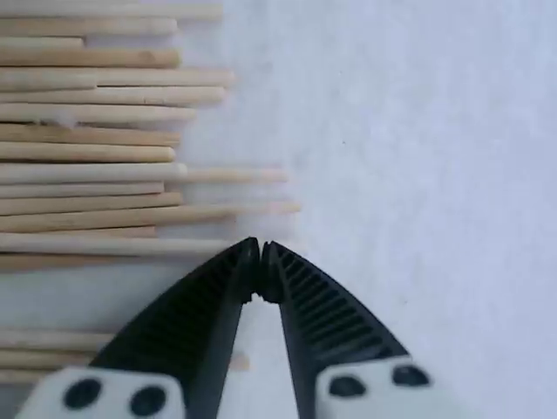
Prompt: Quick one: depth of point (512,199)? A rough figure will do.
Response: Around 16cm.

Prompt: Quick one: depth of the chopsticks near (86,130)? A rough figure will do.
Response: Around 13cm.

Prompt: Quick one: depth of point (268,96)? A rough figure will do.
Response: Around 15cm.

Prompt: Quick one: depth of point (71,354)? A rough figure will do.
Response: Around 13cm.

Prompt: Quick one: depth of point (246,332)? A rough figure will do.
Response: Around 14cm.

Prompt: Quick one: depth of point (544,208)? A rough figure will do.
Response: Around 16cm.

